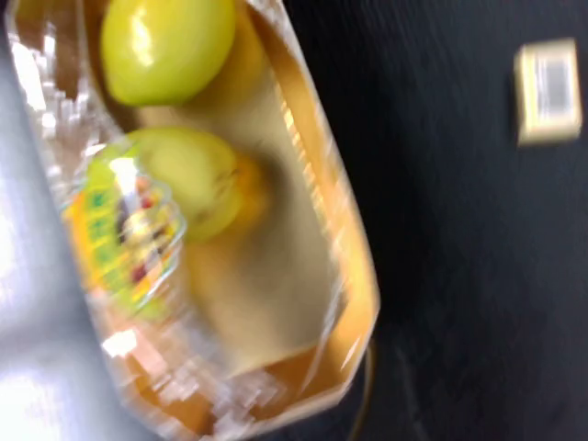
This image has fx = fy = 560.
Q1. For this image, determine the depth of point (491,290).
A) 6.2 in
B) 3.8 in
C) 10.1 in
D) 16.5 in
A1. C

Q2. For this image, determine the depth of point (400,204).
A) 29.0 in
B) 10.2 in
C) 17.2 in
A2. B

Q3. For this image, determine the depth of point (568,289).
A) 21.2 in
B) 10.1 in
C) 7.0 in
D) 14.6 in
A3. B

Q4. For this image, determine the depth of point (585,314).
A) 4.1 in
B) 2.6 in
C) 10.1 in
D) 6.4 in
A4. C

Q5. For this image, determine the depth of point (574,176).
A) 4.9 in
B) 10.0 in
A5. B

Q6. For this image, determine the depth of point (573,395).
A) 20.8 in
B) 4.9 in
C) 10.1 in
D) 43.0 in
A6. C

